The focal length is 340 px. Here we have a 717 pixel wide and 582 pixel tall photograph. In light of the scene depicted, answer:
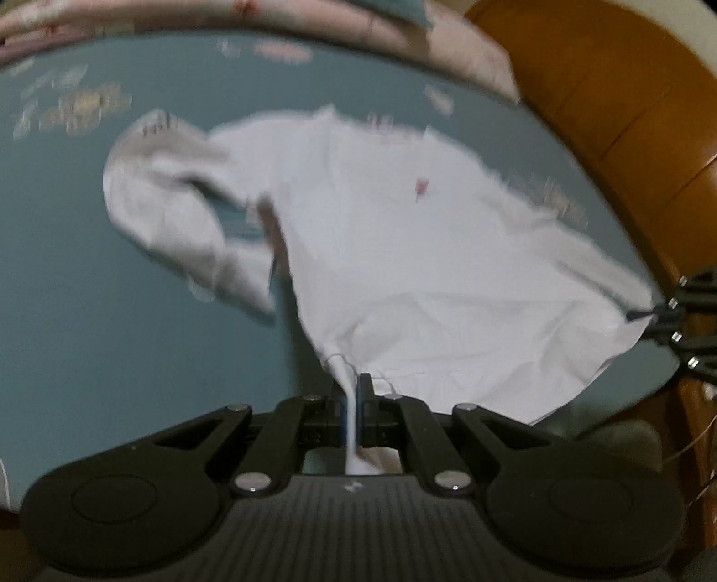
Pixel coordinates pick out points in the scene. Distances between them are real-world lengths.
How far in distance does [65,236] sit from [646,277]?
3.109ft

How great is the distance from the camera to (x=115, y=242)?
0.744 feet

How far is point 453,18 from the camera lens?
69.8 centimetres

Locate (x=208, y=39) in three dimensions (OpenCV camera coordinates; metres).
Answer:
(-0.266, -0.456, 0.446)

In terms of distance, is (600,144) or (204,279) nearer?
(204,279)

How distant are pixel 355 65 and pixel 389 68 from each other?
0.271ft

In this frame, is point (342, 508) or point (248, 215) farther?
point (248, 215)

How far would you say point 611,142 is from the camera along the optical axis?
74.7 centimetres

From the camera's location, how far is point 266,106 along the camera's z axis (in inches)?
14.81

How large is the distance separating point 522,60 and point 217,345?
4.544 feet

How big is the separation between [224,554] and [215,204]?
265mm

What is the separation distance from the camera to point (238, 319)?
0.236m

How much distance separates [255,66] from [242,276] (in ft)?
1.297

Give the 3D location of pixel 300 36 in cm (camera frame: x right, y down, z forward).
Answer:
(-11.5, -52.4, 55.0)

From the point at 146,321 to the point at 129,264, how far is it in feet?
0.173

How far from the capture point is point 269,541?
0.146 ft

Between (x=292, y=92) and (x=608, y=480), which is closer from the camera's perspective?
(x=608, y=480)

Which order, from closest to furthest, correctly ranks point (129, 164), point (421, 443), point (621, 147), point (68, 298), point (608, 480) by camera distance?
1. point (608, 480)
2. point (421, 443)
3. point (68, 298)
4. point (129, 164)
5. point (621, 147)

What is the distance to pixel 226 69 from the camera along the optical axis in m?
0.401

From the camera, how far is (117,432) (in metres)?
0.168

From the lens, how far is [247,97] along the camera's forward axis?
37.4 centimetres

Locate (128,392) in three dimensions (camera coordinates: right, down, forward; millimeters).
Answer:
(-154, 67, 184)

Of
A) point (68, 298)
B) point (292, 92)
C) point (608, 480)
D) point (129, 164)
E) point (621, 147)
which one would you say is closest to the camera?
point (608, 480)
